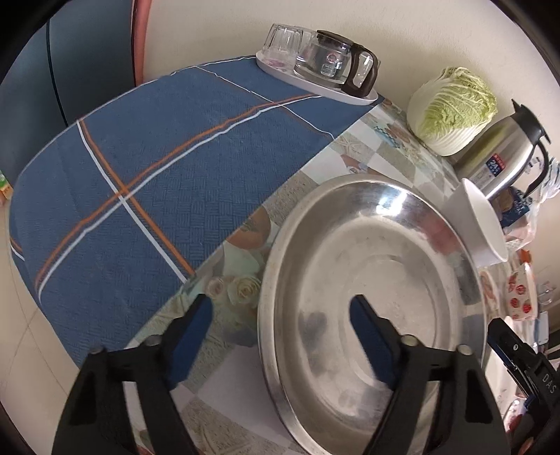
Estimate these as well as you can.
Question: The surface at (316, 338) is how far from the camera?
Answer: 12.7cm

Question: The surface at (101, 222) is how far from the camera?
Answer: 12.3cm

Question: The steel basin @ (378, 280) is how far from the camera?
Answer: 15.9cm

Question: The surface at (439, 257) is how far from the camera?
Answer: 18.8cm

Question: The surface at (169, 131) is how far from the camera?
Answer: 18.0cm

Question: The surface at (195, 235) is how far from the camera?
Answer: 14.0cm

